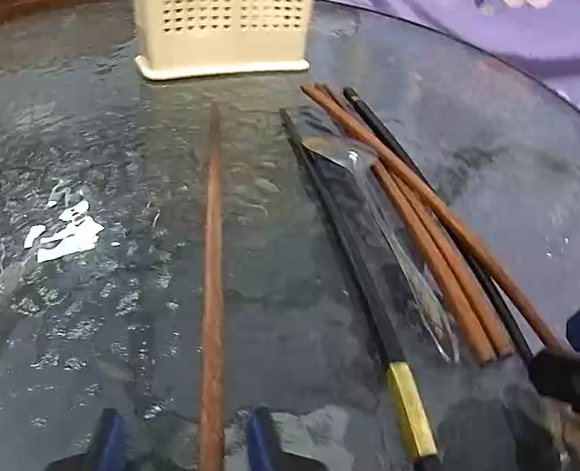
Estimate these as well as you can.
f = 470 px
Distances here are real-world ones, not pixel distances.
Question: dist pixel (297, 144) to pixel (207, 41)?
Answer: 0.127 meters

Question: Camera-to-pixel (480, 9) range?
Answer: 0.865 meters

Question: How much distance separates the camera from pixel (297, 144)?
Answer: 0.272 meters

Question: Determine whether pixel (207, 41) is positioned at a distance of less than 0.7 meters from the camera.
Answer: yes

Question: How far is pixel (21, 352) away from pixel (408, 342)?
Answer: 0.137 meters

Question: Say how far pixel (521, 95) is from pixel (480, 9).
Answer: 0.539 meters

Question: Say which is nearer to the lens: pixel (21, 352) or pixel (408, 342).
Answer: pixel (21, 352)

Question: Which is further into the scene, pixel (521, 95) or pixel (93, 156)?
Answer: pixel (521, 95)

